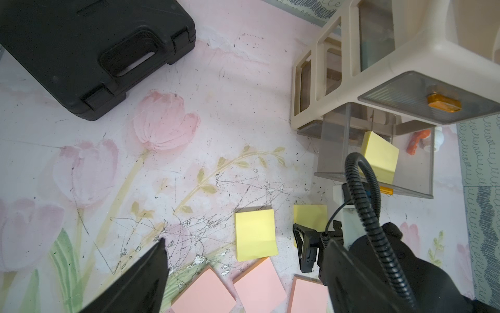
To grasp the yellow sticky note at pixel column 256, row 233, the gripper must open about 7.6 centimetres.
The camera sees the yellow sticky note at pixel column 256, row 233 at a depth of 32.6 centimetres.
